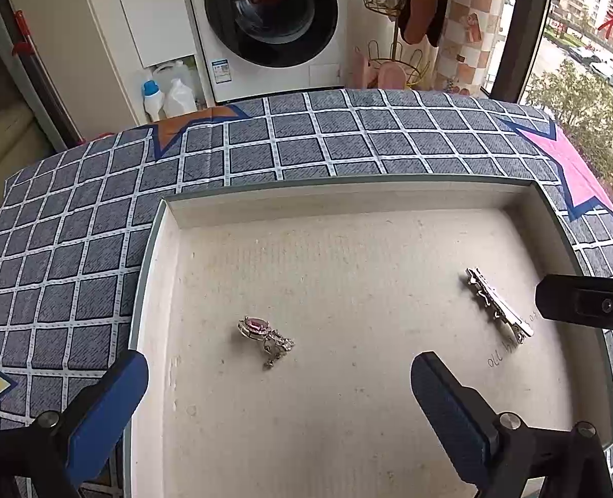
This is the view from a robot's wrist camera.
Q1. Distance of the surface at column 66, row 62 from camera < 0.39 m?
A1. No

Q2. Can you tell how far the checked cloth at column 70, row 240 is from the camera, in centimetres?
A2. Roughly 22.5 cm

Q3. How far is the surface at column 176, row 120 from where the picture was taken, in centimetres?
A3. Roughly 30.1 cm

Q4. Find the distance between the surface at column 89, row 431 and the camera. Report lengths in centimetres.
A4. Roughly 5.7 cm

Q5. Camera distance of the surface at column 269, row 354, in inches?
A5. Roughly 6.8 in

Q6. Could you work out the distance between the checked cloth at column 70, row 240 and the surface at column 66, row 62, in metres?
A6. Roughly 0.857 m

